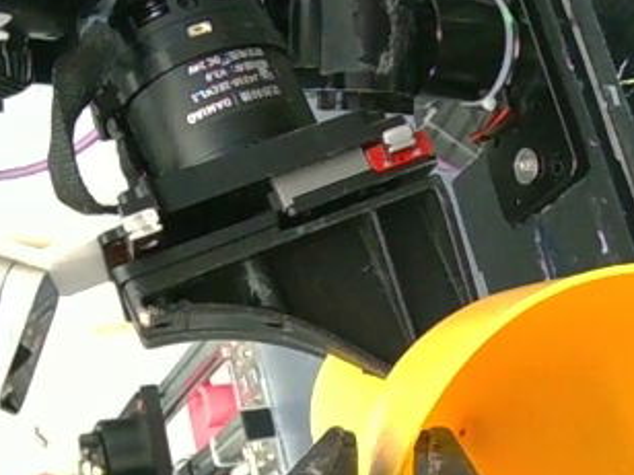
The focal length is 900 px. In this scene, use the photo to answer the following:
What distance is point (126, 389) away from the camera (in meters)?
1.188

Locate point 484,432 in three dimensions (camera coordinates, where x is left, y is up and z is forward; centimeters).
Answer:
(-3.5, -4.1, 18.1)

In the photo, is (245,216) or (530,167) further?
(530,167)

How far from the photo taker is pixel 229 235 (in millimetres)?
251

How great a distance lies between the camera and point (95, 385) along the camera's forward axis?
1.181 metres

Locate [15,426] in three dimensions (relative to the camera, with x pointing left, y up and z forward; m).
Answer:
(0.368, -0.235, 1.127)

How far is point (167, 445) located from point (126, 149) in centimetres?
87.6

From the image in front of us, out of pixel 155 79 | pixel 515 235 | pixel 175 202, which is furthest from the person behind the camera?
pixel 515 235

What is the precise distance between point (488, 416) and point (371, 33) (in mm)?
301

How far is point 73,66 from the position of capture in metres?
0.287

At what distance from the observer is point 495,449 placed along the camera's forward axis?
0.596 feet

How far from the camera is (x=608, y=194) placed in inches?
17.87

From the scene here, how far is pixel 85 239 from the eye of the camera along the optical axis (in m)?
0.254

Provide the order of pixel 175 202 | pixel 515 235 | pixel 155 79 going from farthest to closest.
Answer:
pixel 515 235
pixel 155 79
pixel 175 202

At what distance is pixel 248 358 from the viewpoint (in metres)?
0.908

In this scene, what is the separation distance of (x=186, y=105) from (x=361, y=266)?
0.221 ft

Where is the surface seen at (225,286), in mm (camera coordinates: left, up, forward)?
(25, -14, 257)

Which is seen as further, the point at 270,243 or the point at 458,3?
the point at 458,3

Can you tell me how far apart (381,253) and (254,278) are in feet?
0.129

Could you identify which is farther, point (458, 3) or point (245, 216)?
point (458, 3)

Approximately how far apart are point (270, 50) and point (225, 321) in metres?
0.083

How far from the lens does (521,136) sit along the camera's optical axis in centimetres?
50.8
